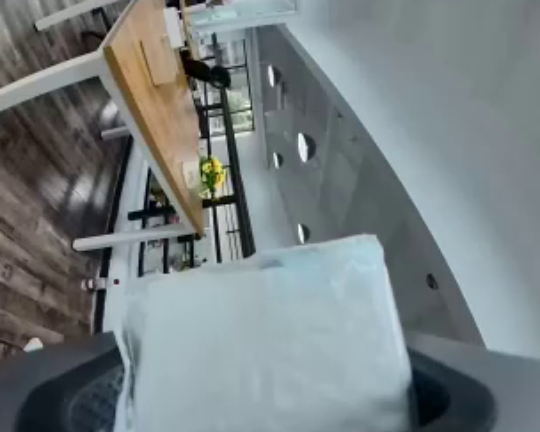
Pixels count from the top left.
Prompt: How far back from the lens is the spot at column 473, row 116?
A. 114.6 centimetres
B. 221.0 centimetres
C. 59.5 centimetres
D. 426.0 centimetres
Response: B

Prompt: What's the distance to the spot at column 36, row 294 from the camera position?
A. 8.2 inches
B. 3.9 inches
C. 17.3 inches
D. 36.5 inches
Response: D

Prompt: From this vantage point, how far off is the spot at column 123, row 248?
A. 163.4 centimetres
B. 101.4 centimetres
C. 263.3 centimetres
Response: A

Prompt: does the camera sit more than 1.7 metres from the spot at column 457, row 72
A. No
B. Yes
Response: B

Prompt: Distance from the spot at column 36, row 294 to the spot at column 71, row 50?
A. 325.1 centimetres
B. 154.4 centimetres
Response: B

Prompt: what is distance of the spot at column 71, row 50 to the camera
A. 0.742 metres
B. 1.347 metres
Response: B

